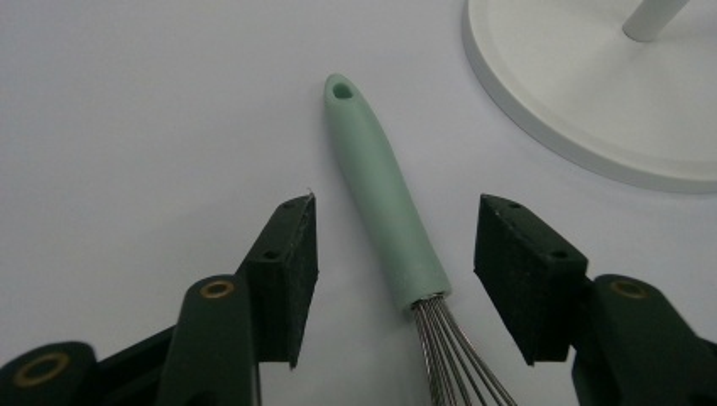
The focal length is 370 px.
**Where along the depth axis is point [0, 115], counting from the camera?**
18.7 cm

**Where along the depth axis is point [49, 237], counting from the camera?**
16.1 cm

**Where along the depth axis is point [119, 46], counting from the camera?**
21.0 cm

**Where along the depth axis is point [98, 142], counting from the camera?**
18.2 cm

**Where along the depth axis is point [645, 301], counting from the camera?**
6.4 cm

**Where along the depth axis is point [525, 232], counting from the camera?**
8.1 cm

